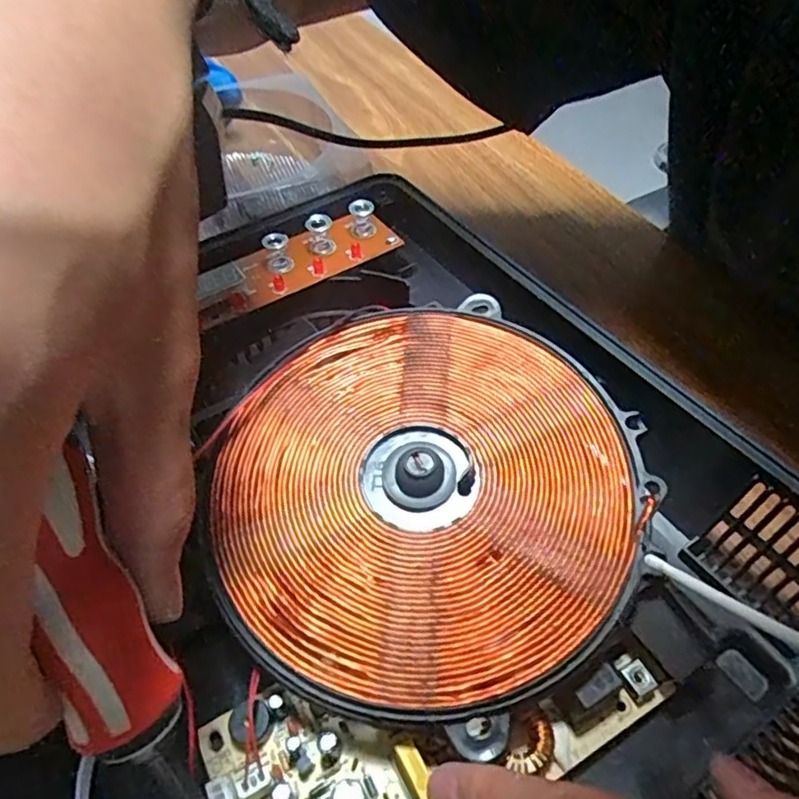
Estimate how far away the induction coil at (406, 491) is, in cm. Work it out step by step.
Edges: (204, 496), (662, 496)
Real span ≈ 16.7 cm
Span in pixels = 662 − 204 = 458 px
Focal length ≈ 610 px
Depth = focal length × real span / span in pixels = 610 × 16.7 / 458 = 22.2 cm
